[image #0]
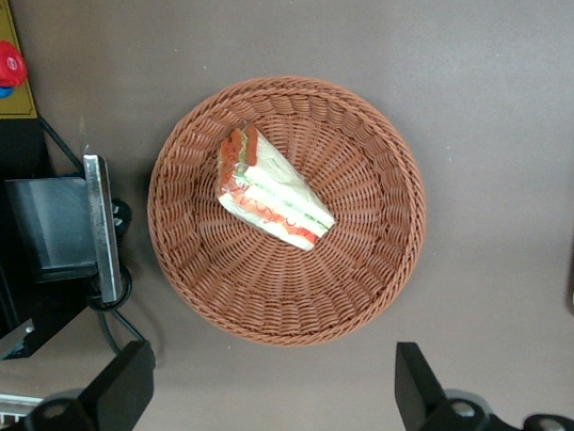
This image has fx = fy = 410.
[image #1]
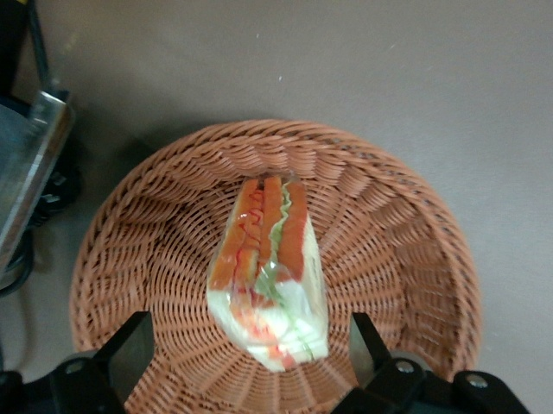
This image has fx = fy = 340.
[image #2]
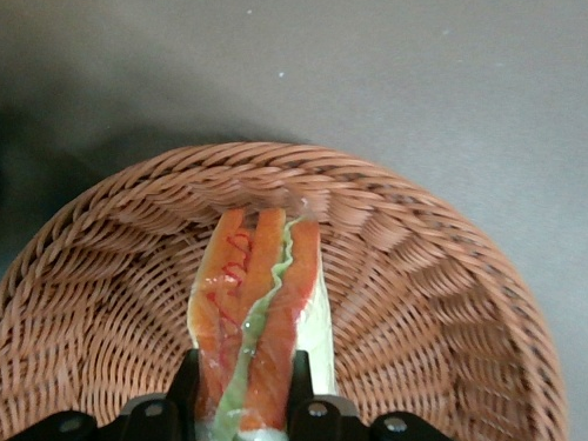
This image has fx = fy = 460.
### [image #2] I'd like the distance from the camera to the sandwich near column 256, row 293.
Roughly 15.7 centimetres.

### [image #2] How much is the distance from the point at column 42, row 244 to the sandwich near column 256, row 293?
My estimate is 12.0 centimetres.

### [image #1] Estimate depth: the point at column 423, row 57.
25.5 centimetres.

